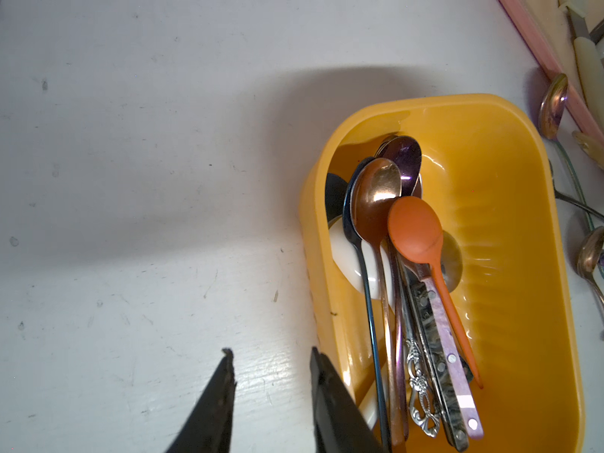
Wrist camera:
[request] Is the orange spoon sitting left or right of the fingertips? Tell me briefly.
[reply] Right, as far as I can tell.
[request] How far ahead, along the approach direction, is the orange spoon from the gripper fingers (centimetres)? Tell me briefly.
[reply] It's 9.2 cm.
[request] Need the vertical delta between the gripper's pointing axis and the orange spoon in end-effector coordinates. Use centimetres. Tell me briefly.
[reply] Just 0.9 cm up.
